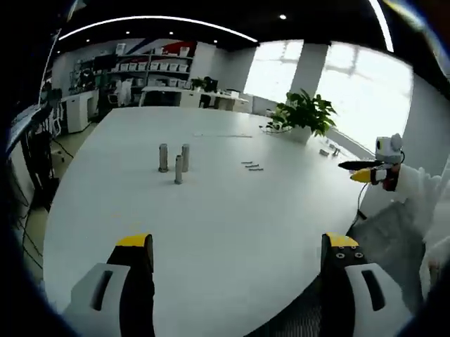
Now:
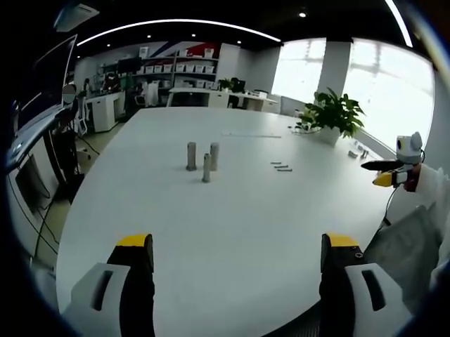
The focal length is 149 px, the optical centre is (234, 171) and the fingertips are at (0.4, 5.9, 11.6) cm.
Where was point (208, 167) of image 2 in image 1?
[180, 168]
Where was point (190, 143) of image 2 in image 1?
[162, 145]
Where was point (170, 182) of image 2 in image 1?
[144, 185]
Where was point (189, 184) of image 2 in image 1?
[163, 187]
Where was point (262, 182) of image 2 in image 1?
[234, 182]
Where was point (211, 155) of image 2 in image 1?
[183, 156]
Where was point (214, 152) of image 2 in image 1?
[185, 153]
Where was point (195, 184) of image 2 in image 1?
[168, 186]
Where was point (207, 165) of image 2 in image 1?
[178, 166]
